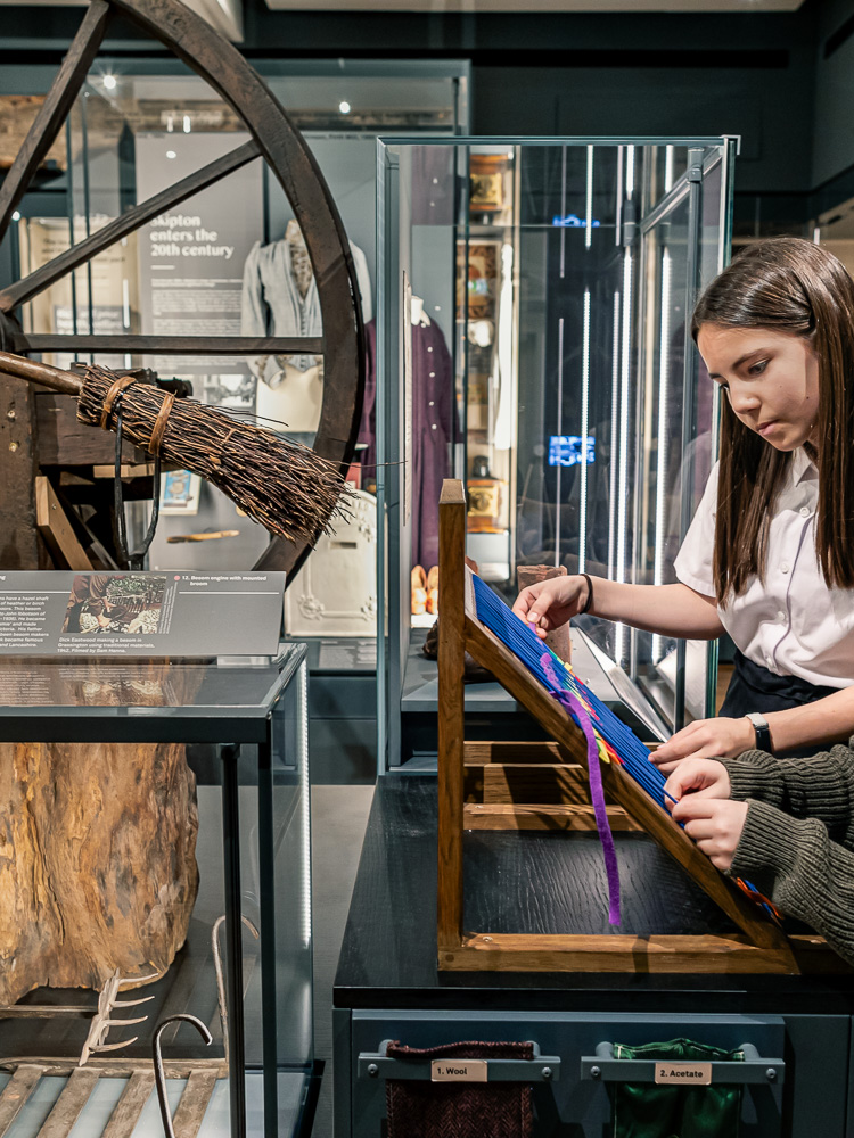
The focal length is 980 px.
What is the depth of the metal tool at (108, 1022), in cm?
133.0
